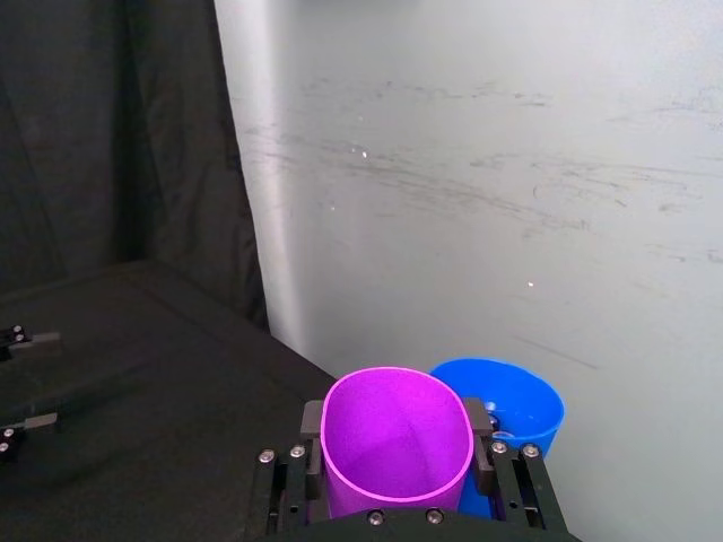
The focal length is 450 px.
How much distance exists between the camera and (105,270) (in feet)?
2.55

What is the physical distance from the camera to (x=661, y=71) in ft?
1.45

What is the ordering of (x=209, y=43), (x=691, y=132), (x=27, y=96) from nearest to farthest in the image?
(x=691, y=132)
(x=27, y=96)
(x=209, y=43)

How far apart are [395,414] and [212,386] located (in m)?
0.37

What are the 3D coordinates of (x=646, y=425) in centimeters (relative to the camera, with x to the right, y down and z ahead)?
(36.6, 19.6, 56.3)

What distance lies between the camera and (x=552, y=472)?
69.1 centimetres

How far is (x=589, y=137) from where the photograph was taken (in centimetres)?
50.8

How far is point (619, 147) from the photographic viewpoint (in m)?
0.49

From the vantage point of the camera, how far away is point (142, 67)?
0.74 metres

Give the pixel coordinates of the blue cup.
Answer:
(513, 400)

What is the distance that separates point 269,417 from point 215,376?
0.322 feet

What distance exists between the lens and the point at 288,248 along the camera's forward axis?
101.8cm

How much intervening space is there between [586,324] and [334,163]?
49.9cm

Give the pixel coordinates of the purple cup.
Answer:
(397, 435)

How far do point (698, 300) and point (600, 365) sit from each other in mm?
146

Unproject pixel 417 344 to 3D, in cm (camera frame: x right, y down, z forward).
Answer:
(10.4, 13.4, 81.7)

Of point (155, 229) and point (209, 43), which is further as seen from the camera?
point (155, 229)

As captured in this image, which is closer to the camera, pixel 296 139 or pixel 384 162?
pixel 384 162

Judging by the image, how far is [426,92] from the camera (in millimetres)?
639
